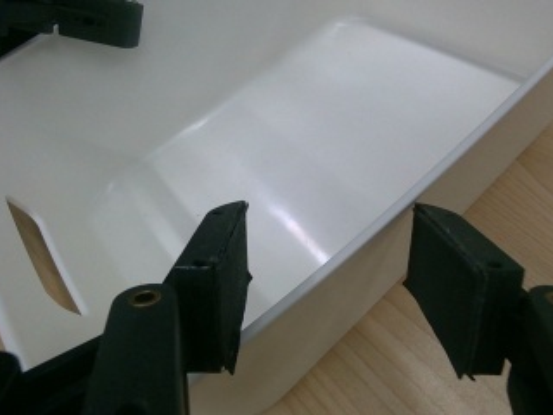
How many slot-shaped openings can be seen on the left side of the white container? One
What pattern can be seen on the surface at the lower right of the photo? Wood grain
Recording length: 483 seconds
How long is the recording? 483 seconds
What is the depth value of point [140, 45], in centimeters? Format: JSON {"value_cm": 22.9}
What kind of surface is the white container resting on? A light wooden surface
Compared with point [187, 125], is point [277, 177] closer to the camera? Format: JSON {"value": true}
